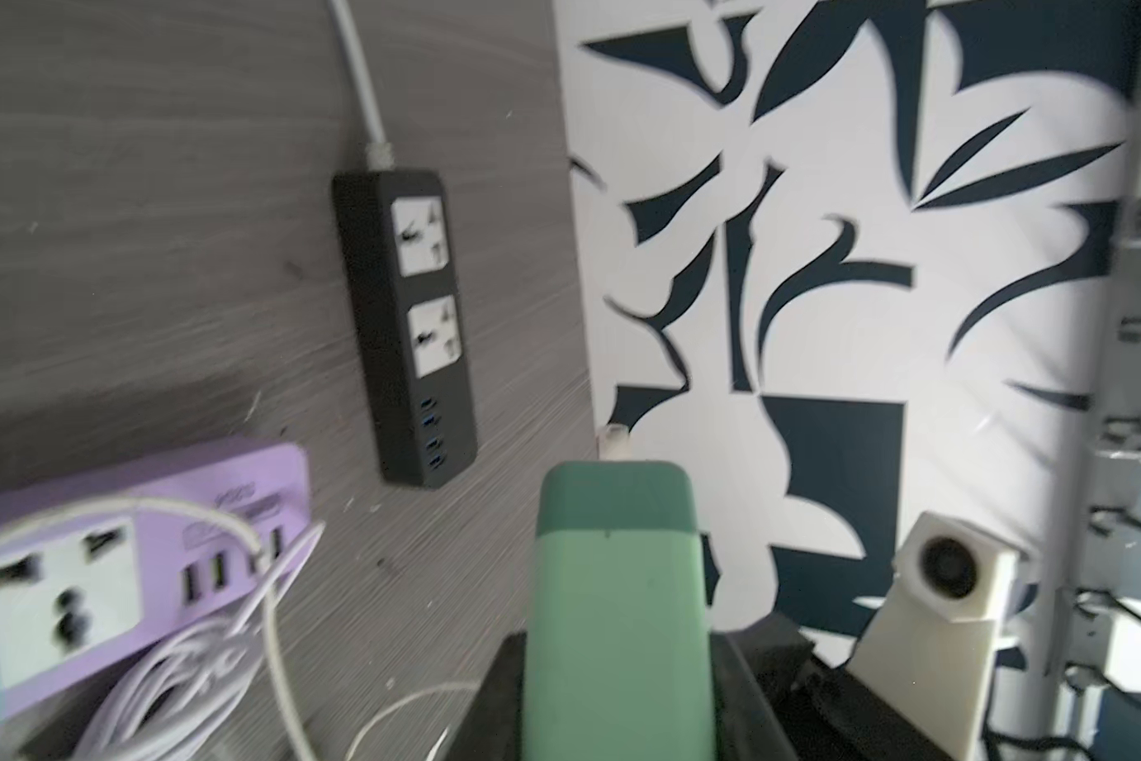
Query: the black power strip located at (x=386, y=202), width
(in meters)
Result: Approximately 0.05 meters
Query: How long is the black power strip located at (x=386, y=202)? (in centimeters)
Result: Approximately 16 centimeters
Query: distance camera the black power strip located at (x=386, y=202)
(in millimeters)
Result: Approximately 268 millimeters
